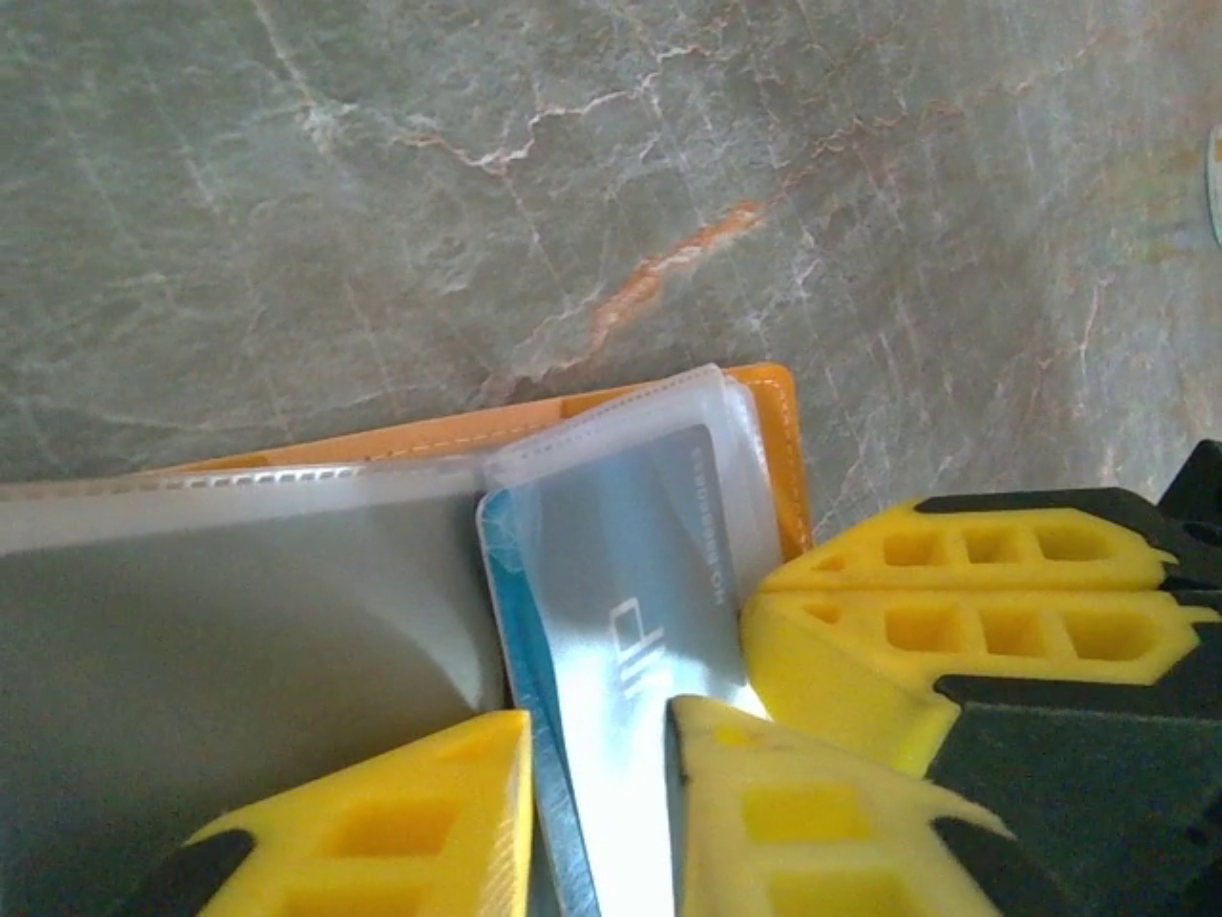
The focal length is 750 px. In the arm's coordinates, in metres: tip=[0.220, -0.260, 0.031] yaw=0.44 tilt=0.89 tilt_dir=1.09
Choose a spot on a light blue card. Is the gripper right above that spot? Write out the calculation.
Light blue card: pixel (631, 612)
Going straight down, the gripper lands at: (557, 720)
Offset right in the picture ≈ 0.014 m
Offset up in the picture ≈ 0.012 m
Picture right, in the arm's axes = (cos(yaw), sin(yaw)) = (cos(0.44), sin(0.44)) = (0.905, 0.426)
Picture up, in the arm's axes = (-sin(yaw), cos(yaw)) = (-0.426, 0.905)
Move = offset right × picture right + offset up × picture up = 0.014 × (0.905, 0.426) + 0.012 × (-0.426, 0.905) = (0.008, 0.017) m
Target = tip + move = (0.220, -0.260) + (0.008, 0.017) = (0.228, -0.243) m
Distance to move = √(0.008² + 0.017²) = 0.019 m
Lined up (within 0.02 m)? 0.019 < 0.02, so yes
